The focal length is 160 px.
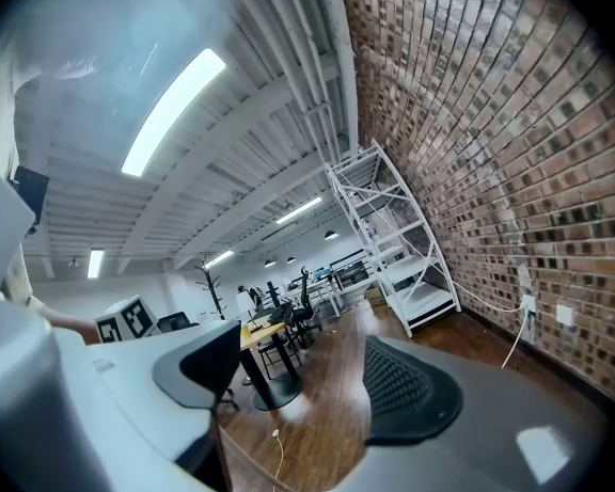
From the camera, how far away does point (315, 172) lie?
2.88 metres

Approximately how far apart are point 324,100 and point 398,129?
2.962 feet

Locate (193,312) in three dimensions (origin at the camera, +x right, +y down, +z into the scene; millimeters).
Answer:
(-3335, 1970, 3977)

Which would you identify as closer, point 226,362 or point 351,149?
point 226,362

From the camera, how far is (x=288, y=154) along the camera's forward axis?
2608mm

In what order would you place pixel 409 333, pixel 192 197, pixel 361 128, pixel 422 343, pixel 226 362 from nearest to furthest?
pixel 226 362
pixel 422 343
pixel 409 333
pixel 361 128
pixel 192 197

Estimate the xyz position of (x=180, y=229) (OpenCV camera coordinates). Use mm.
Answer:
(-2836, -363, 3062)

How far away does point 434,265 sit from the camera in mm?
1508

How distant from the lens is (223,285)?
4.54 meters

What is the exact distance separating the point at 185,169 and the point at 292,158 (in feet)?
5.89

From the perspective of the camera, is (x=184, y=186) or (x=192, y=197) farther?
(x=192, y=197)

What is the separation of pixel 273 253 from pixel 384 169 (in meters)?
3.61

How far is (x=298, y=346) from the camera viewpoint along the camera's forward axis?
2.31 meters

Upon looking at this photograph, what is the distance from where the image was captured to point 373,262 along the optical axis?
7.795ft

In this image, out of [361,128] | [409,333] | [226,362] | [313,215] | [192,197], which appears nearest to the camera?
[226,362]

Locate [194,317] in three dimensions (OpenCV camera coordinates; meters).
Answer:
(-3.267, 2.106, 3.914)

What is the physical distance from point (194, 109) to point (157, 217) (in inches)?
65.79

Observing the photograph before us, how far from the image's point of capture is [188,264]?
4497 millimetres

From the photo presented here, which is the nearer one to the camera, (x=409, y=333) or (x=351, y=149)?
(x=409, y=333)

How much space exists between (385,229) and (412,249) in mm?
593

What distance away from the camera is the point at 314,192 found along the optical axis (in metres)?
4.52

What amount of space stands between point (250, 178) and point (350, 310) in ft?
10.23

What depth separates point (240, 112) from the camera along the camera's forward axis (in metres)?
1.38
